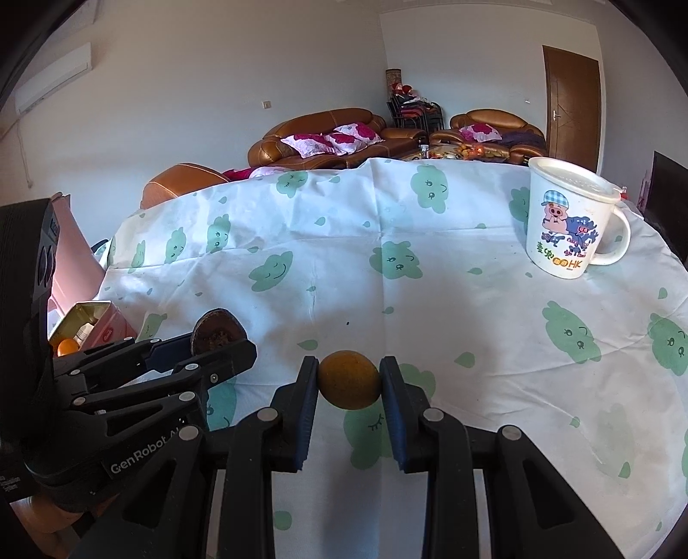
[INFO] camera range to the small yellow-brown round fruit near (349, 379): 106mm
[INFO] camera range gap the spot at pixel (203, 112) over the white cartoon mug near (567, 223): 1605mm
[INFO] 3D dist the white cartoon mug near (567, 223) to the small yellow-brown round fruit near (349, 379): 213mm
